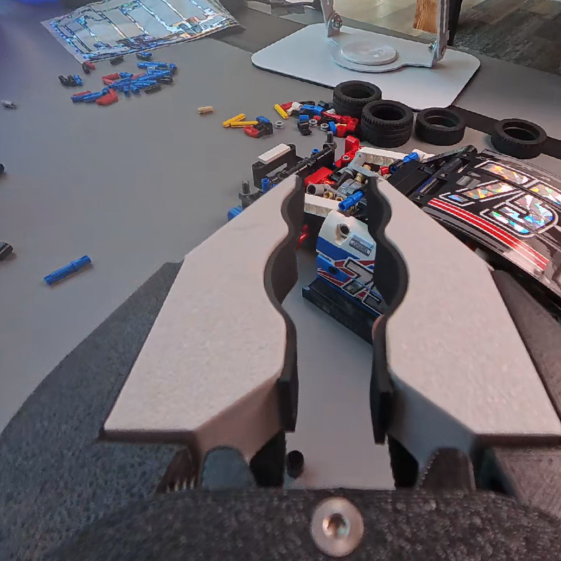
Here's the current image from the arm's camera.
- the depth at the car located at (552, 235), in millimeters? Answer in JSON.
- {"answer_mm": 171}
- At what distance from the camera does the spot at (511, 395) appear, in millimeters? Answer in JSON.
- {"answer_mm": 67}
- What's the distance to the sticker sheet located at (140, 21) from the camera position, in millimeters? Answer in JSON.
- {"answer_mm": 531}
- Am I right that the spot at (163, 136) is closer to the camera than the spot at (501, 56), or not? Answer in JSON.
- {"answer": true}
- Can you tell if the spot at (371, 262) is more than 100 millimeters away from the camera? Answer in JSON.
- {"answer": true}
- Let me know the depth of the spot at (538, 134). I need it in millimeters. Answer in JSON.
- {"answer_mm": 325}
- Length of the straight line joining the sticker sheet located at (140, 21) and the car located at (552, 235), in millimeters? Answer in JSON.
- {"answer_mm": 554}
